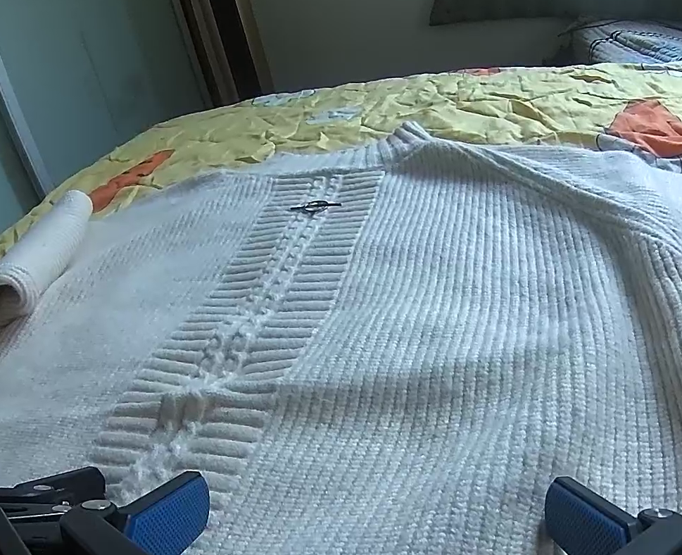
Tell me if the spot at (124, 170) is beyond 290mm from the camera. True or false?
true
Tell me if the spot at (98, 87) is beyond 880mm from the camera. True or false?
true
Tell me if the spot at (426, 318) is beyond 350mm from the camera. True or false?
false
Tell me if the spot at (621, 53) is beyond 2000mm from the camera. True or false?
false
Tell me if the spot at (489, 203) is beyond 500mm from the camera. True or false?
false
